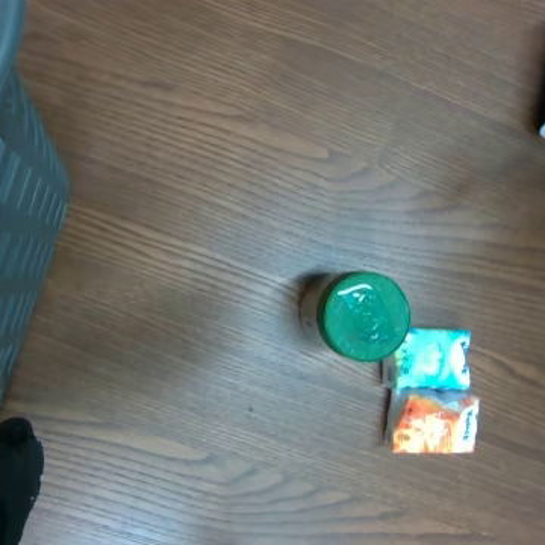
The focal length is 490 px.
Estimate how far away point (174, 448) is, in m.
0.412
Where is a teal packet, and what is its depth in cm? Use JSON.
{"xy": [424, 364], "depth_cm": 41.6}
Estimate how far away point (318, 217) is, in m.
0.438
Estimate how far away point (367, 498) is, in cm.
43.6
